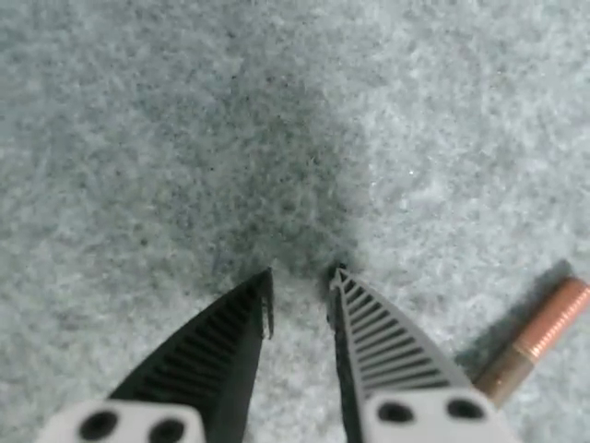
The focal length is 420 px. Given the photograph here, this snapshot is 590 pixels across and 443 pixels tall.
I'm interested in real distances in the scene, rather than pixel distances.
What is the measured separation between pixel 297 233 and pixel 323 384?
0.048 meters

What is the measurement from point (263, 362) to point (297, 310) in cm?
1.9

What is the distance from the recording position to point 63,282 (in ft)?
0.397

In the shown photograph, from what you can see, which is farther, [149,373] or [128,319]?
[128,319]

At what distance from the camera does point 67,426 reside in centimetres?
7.0

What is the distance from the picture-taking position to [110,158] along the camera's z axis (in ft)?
0.393

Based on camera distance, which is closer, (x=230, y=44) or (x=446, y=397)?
(x=446, y=397)

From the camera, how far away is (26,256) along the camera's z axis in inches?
4.70

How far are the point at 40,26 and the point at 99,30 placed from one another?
1.6cm

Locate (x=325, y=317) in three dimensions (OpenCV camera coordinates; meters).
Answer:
(0.009, 0.030, 0.129)

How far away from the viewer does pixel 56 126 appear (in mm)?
118

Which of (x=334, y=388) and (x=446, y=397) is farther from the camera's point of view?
(x=334, y=388)

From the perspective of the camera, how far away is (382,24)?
125mm

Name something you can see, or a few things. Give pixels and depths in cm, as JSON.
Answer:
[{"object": "copper bolt", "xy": [539, 335], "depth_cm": 12.9}]

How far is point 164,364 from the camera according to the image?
3.58 inches

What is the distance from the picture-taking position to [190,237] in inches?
4.86

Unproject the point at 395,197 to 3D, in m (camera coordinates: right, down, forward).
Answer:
(0.031, -0.007, 0.128)

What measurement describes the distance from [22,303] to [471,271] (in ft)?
0.443
